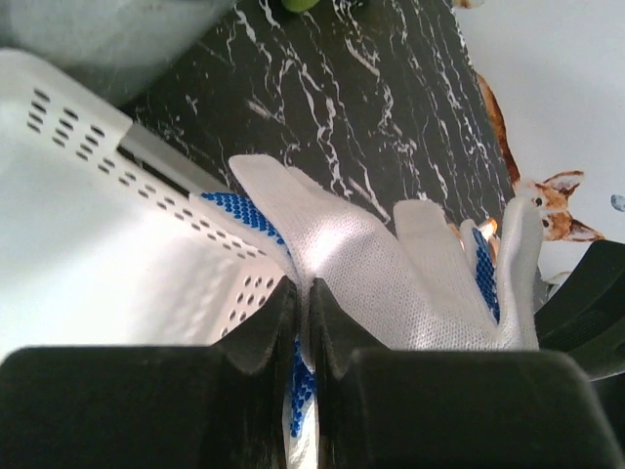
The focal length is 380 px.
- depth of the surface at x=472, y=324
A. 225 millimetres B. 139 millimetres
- B
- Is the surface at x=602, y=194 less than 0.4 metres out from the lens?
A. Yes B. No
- B
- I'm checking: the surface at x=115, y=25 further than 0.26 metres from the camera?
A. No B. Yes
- A
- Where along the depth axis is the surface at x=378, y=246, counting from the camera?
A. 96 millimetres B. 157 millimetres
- B
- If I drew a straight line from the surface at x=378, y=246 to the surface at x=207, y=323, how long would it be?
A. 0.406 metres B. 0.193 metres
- B
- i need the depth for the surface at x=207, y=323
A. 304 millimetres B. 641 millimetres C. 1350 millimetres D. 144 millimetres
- A
